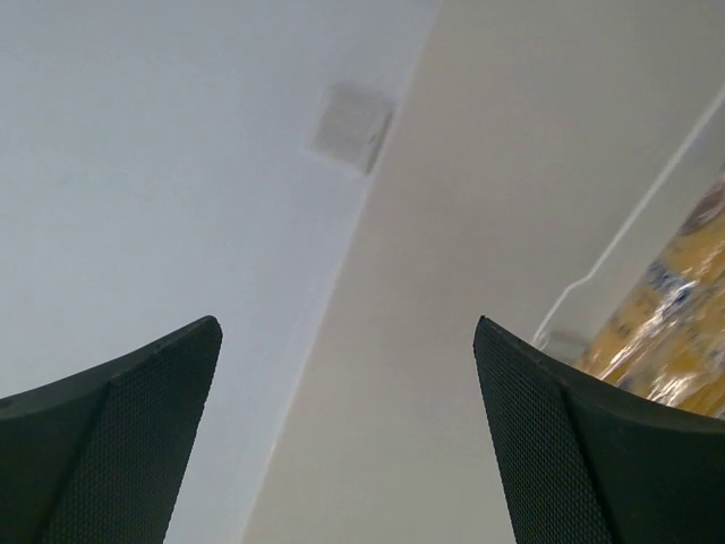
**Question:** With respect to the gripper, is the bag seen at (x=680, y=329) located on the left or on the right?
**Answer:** right

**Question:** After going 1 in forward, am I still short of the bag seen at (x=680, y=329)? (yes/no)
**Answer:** yes

